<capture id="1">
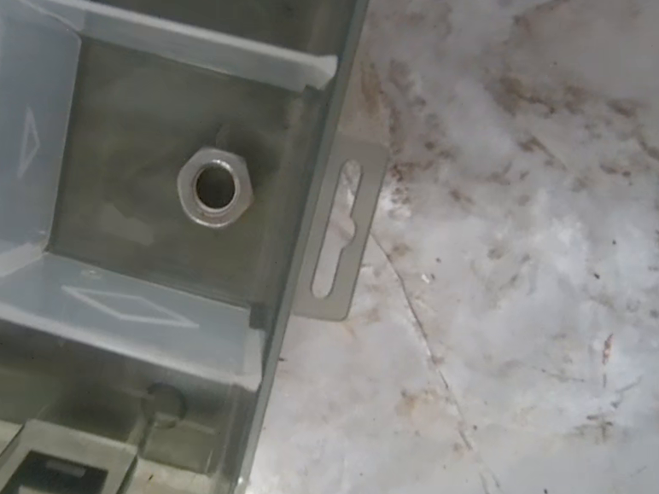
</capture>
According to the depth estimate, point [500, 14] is 7.3 inches from the camera.
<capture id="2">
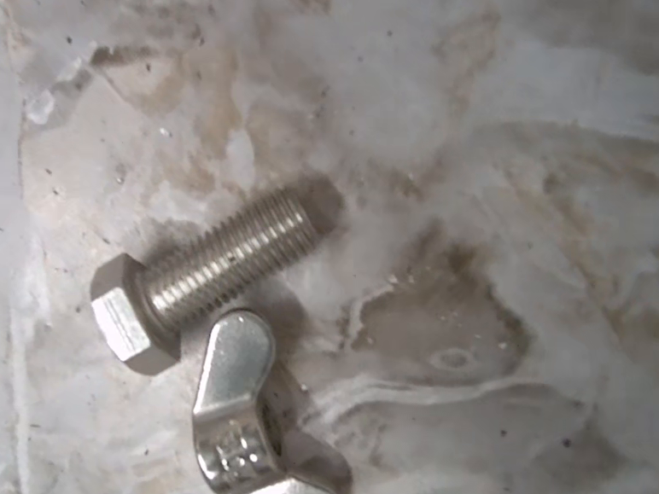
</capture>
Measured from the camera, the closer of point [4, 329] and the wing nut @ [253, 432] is the wing nut @ [253, 432].
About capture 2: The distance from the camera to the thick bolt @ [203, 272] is 4.8 inches.
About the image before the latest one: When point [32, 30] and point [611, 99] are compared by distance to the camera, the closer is point [32, 30].
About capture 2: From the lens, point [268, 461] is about 4.9 inches away.
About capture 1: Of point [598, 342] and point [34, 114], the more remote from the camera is point [598, 342].
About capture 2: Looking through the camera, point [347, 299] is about 5.3 inches away.
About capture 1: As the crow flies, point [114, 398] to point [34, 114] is 3.6 inches.
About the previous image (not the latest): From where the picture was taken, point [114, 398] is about 7.3 inches away.
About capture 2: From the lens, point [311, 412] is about 5.4 inches away.
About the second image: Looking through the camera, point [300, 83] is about 5.2 inches away.
